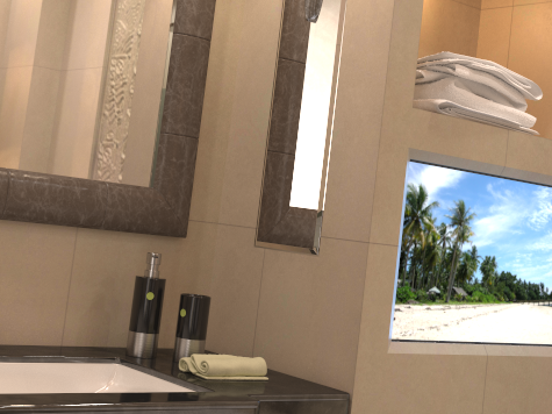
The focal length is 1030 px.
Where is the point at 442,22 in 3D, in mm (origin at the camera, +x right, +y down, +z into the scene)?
(426, -472, 2617)

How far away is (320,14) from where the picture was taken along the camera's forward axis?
2.15 metres

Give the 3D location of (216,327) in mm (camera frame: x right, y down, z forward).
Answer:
(-132, 266, 2325)

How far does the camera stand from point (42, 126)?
2.05 meters

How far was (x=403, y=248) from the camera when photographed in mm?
2065

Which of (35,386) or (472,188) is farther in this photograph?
(472,188)

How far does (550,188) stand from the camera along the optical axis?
2.35m

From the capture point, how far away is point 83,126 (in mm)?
2109

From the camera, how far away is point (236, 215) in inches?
91.0

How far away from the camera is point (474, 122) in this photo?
215 centimetres

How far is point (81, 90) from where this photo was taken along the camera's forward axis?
2101 mm

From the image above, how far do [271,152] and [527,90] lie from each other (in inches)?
24.2

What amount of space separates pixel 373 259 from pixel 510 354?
1.55 feet

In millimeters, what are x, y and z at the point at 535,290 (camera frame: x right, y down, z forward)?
(578, 183, 2334)

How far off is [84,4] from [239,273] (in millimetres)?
672

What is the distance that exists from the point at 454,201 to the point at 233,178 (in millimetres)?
506

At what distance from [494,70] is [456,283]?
455 mm

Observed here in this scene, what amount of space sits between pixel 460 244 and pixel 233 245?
500 mm

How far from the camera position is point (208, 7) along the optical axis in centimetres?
226

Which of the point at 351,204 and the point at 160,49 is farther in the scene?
the point at 160,49

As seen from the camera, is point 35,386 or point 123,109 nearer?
point 35,386
